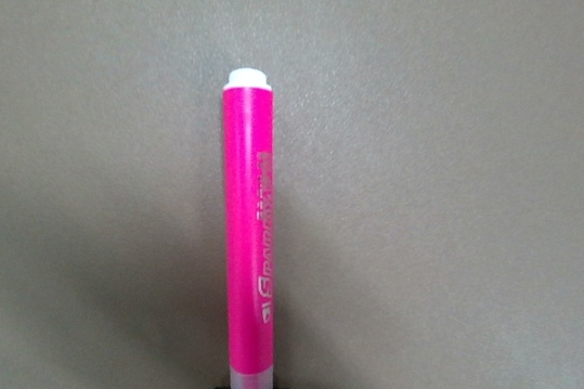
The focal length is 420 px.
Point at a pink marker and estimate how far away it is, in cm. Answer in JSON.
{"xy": [248, 99], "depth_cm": 11.4}
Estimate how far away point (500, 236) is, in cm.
14.6
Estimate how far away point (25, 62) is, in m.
0.12
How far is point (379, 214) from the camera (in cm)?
14.0
